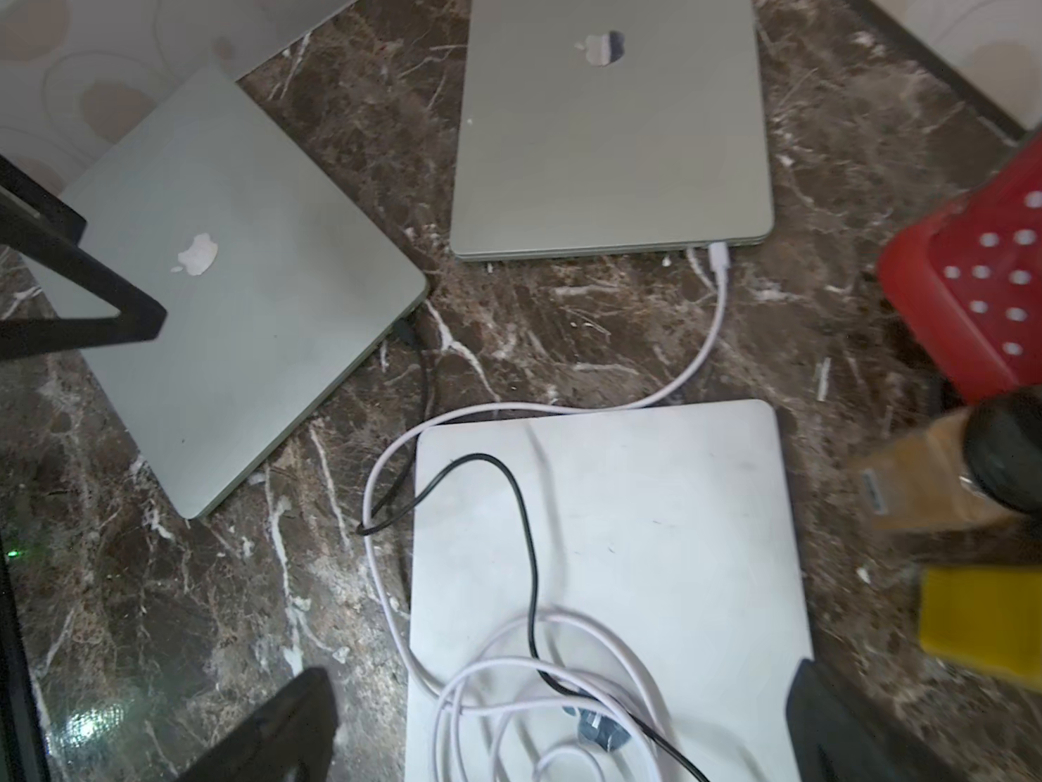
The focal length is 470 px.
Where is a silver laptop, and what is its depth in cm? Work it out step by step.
Position in the image: (224, 224)
Opposite edges: (102, 386), (320, 170)
Span in pixels = sqrt((320 - 102)**2 + (386 - 170)**2) = 307 px
Real span ~ 21.0 cm
Depth = focal length * real span / span in pixels = 470 * 21.0 / 307 = 32.1 cm
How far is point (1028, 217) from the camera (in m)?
0.20
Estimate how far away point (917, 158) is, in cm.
30.6
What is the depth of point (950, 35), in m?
0.34
